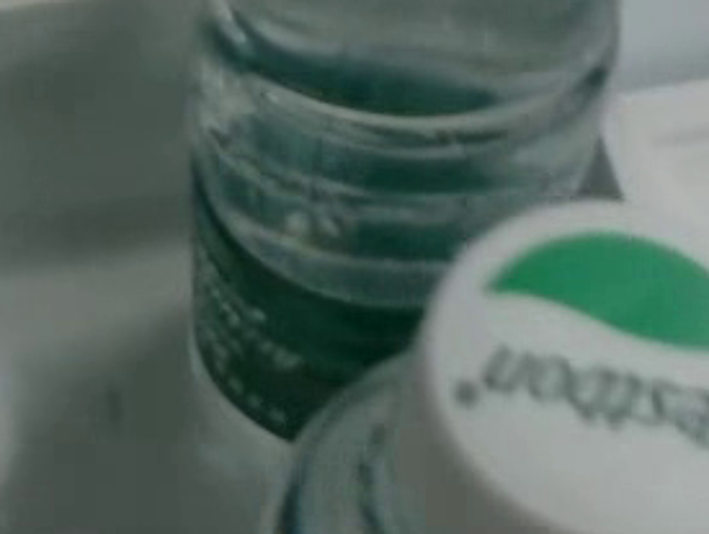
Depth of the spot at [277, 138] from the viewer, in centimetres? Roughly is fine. Measured from the camera, the spot at [277, 138] is 21 centimetres away.
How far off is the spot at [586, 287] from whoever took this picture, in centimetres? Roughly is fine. In this image, the depth of the spot at [586, 287] is roughly 13 centimetres.
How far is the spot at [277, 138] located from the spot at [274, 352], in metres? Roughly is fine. The distance from the spot at [277, 138] to the spot at [274, 352] is 0.06 metres.
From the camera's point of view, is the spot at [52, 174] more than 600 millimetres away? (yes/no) no
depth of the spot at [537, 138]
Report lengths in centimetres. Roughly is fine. The range from the camera to the spot at [537, 138] is 21 centimetres.
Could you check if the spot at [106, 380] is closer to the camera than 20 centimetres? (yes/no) no
